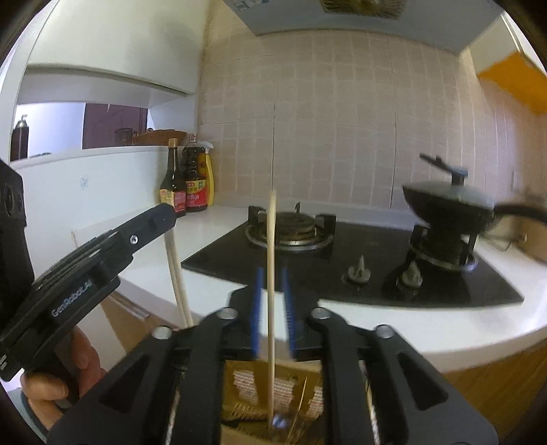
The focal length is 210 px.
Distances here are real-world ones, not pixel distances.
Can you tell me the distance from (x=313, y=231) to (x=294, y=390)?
0.38 m

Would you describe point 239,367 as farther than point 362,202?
No

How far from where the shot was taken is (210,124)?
80.8cm

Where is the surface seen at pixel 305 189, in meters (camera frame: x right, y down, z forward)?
(0.119, -0.126, 0.766)

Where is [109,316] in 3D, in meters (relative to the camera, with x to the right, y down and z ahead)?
(-0.493, 0.281, 0.445)

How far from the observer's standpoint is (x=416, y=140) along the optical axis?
58.2 cm

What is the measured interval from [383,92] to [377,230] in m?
0.49

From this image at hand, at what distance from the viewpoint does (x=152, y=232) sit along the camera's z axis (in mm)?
119

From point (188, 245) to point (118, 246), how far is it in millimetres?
389

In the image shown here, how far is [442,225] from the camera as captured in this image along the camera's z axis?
0.35 metres

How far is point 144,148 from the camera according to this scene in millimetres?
583

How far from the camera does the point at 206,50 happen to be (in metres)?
0.71

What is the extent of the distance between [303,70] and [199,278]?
77.2 centimetres

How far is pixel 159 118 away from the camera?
847mm

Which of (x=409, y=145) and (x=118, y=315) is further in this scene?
(x=409, y=145)

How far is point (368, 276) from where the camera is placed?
0.31 m

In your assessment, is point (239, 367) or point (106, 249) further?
point (239, 367)
